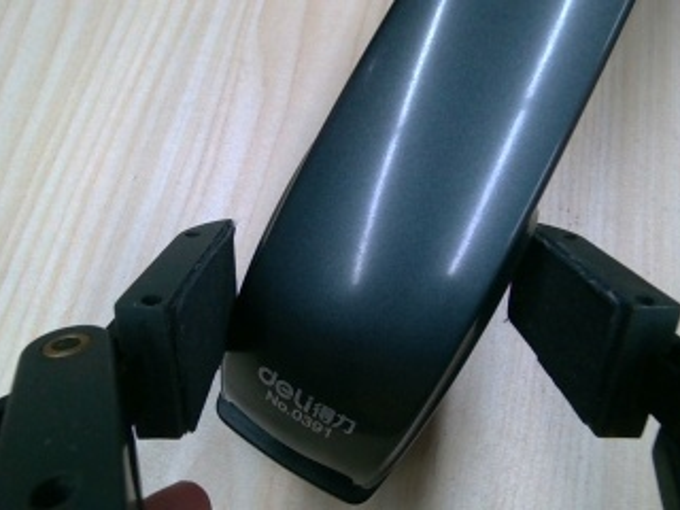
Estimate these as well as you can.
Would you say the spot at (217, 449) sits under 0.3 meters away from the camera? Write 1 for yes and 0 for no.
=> 1
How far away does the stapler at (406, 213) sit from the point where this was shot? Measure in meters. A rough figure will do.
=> It's about 0.08 meters away.
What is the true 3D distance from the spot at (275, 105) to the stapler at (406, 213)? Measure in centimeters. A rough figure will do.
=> My estimate is 10 centimeters.
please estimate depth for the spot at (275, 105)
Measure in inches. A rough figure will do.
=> Maybe 6 inches.
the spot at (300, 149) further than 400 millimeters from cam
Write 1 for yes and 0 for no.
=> 0
